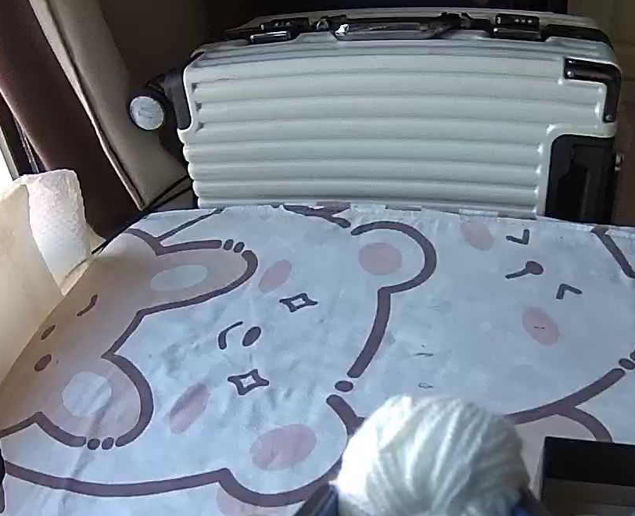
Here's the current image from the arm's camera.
Between the black box located at (587,460) and pixel (159,271), how much farther out is the latter? Tell me briefly.
Just about 34.2 cm.
Distance of the white yarn ball located at (431,492) from the lens? Tell me briefly.
That's 11.2 cm.
how far away is pixel (76,300) from the camera in this shot
Tell me briefly.
Roughly 64.7 cm.
I want to know how far the white ribbed suitcase located at (384,132) is from the camera. Tell me briefly.
Estimated at 60.8 cm.
